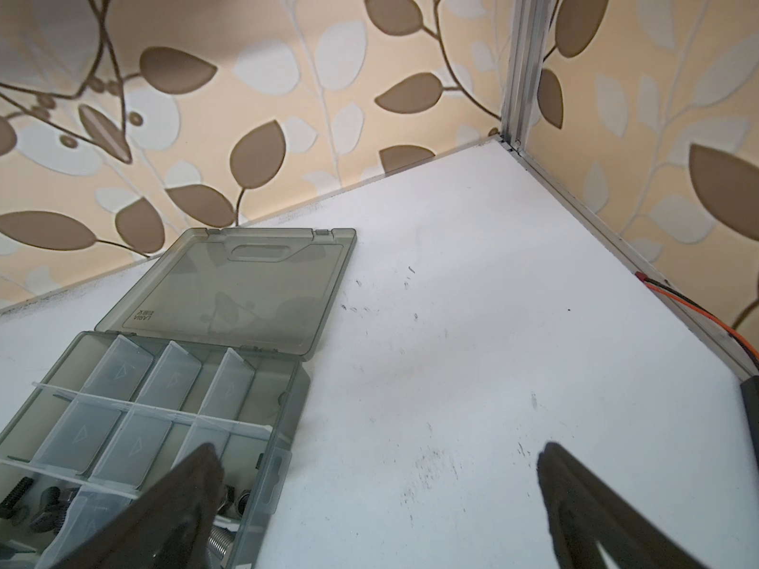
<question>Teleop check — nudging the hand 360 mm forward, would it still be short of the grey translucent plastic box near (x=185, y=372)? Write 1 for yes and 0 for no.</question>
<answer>0</answer>
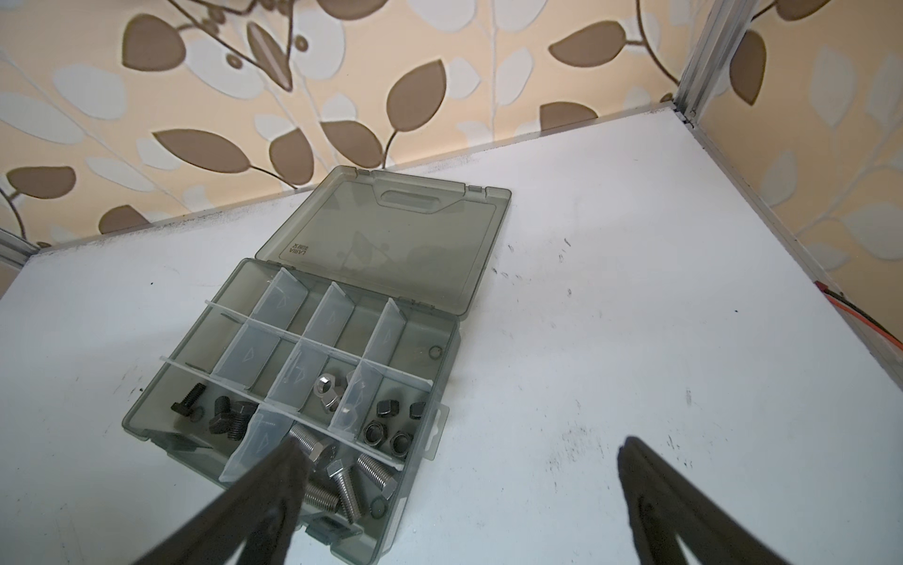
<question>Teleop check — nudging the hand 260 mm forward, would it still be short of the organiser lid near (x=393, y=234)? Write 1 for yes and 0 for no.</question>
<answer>1</answer>
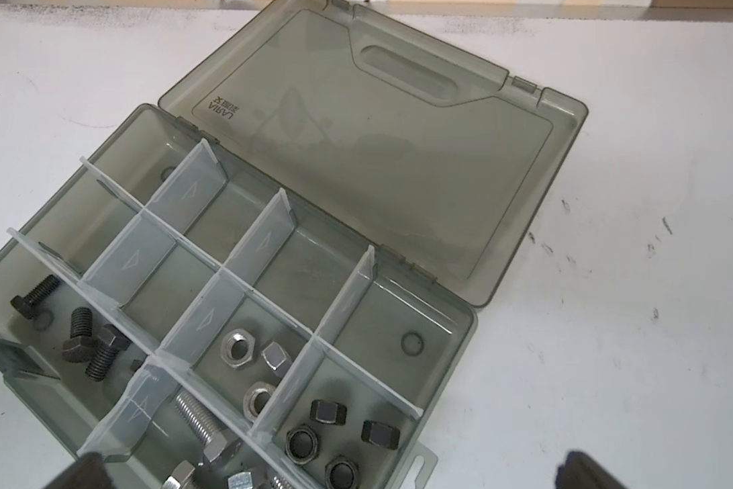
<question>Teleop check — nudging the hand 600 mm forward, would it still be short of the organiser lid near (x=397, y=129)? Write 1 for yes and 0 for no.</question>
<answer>0</answer>
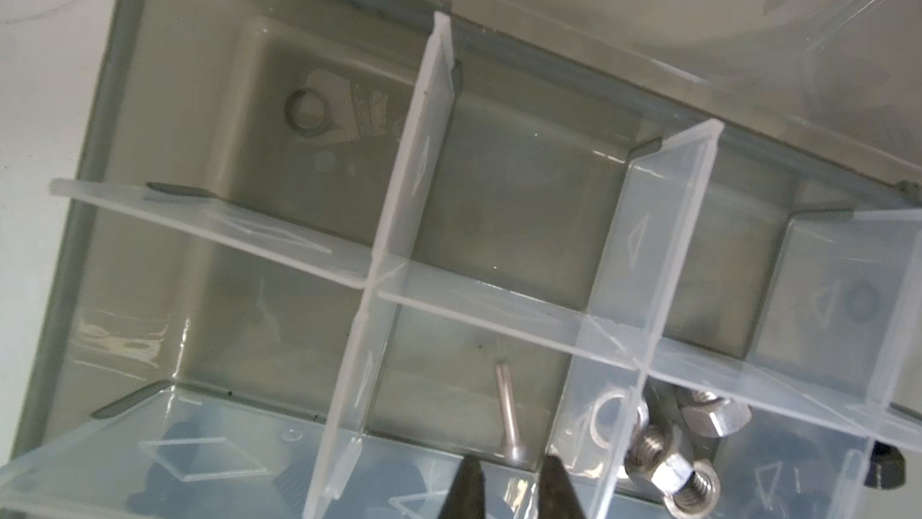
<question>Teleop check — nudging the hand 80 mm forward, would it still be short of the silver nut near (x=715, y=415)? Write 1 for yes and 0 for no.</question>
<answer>0</answer>
